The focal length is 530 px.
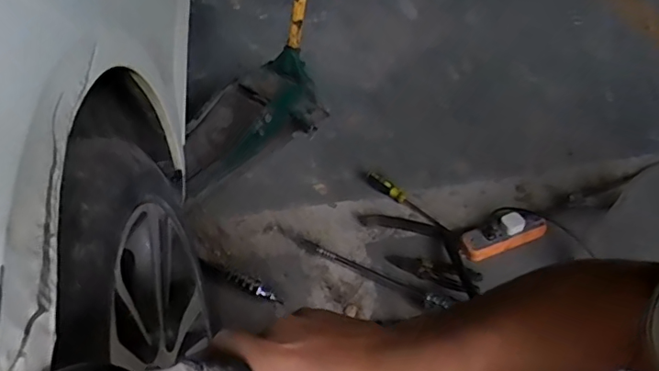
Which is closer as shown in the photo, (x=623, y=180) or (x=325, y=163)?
(x=623, y=180)

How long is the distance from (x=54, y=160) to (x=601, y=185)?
1.166 metres

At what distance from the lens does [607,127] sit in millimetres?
1362

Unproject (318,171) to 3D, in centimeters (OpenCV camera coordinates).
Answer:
(-3.4, -4.2, 158.0)

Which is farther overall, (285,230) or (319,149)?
(319,149)

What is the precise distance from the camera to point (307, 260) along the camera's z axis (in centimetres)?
121.8

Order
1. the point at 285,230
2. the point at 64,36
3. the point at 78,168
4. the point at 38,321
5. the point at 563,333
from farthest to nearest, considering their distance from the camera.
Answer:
the point at 285,230
the point at 78,168
the point at 64,36
the point at 563,333
the point at 38,321

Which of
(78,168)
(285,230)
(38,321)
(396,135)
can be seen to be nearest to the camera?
(38,321)

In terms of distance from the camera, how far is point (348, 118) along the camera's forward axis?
170.8 centimetres

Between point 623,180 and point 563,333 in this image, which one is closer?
point 563,333

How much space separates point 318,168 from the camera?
157.7cm

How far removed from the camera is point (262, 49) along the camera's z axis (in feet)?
6.445

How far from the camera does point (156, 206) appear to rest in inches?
28.48

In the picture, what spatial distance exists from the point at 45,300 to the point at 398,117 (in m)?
1.550

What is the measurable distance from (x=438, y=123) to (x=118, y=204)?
1376 millimetres

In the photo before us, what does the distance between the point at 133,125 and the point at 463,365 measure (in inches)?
27.73

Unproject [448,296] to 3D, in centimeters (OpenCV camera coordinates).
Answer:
(23.7, 22.1, 106.1)

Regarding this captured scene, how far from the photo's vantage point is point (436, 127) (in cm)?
179.4

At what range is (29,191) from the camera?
34.7 cm

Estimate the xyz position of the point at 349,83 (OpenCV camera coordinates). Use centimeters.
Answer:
(6.6, -34.4, 178.7)

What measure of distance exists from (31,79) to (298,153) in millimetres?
1174

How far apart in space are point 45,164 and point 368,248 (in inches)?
35.97

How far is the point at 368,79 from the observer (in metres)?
1.760
